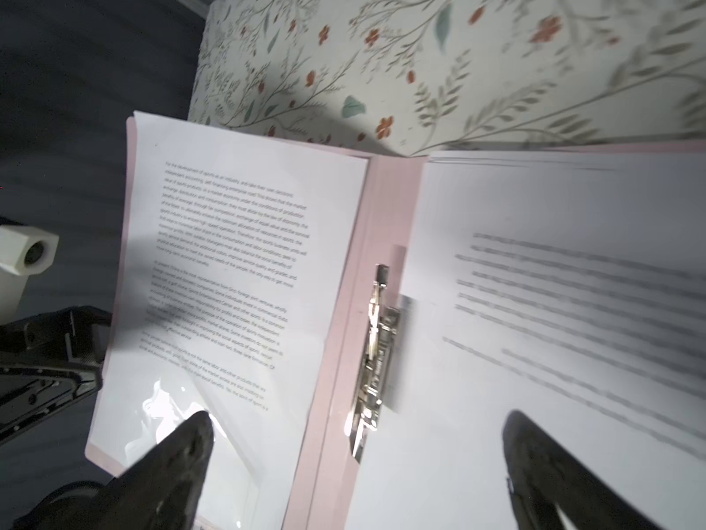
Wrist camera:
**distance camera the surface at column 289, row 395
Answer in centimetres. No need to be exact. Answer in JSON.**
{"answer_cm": 25}

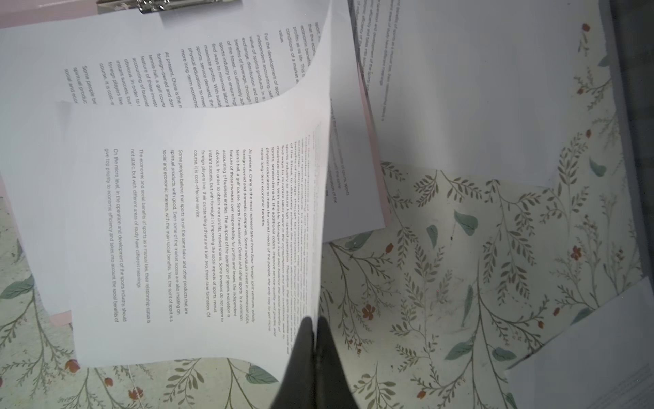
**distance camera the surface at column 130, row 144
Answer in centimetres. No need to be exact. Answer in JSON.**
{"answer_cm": 19}

